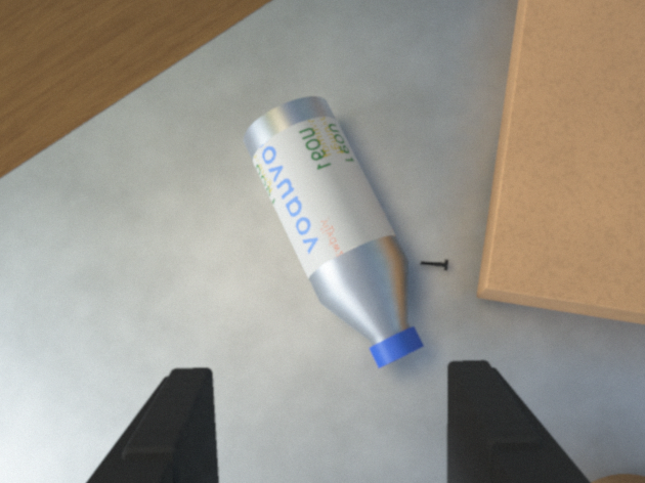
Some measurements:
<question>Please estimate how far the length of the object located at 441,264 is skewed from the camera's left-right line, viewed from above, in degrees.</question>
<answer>6</answer>
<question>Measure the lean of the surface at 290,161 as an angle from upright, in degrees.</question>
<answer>76</answer>
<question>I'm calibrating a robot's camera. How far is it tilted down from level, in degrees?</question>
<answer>78</answer>
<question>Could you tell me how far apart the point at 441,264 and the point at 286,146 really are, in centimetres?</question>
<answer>12.4</answer>
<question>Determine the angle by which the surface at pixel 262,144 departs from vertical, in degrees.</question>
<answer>52</answer>
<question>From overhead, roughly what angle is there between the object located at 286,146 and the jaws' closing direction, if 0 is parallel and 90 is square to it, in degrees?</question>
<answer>66</answer>
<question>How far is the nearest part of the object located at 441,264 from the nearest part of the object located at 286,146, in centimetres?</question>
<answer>1.5</answer>
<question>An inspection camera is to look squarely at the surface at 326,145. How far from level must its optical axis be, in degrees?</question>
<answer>57</answer>
